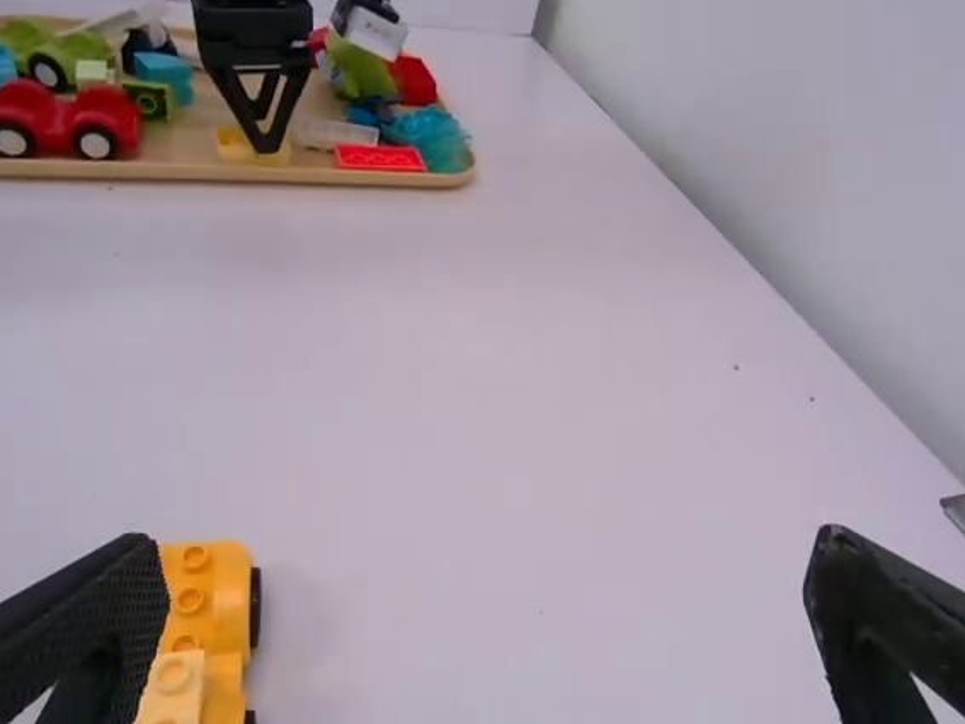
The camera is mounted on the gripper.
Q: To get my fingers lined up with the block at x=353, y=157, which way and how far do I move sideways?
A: That's 9.6 cm to the left.
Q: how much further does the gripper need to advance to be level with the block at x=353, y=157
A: The block at x=353, y=157 is 43.1 cm ahead.
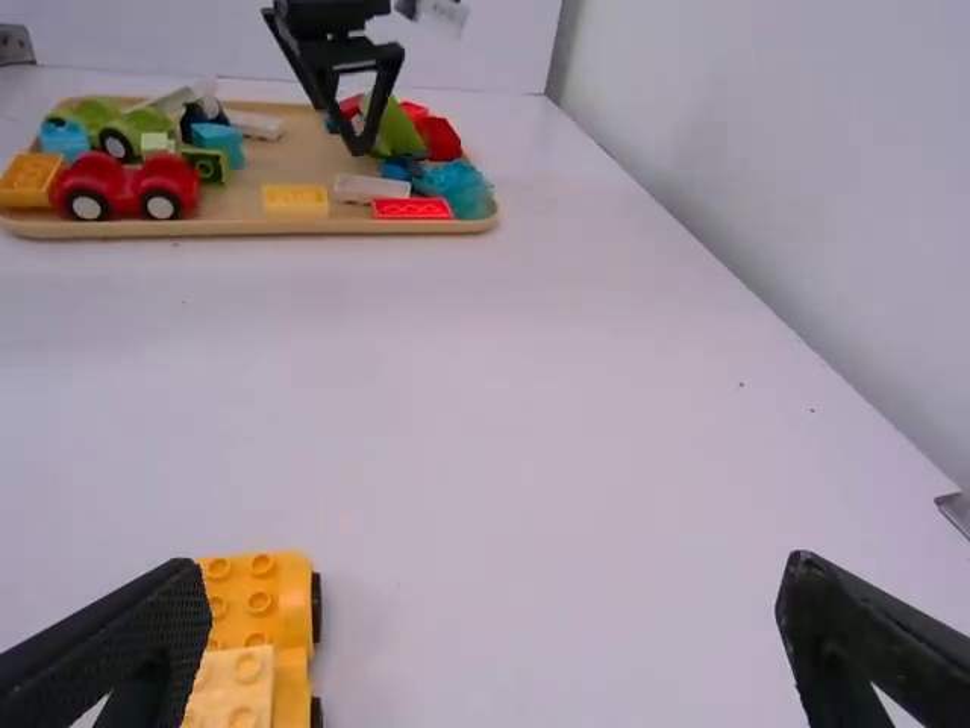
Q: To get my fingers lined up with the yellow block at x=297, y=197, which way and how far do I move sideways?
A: That's 14.8 cm to the left.
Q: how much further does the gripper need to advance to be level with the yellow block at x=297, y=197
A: The yellow block at x=297, y=197 is 39.8 cm ahead.
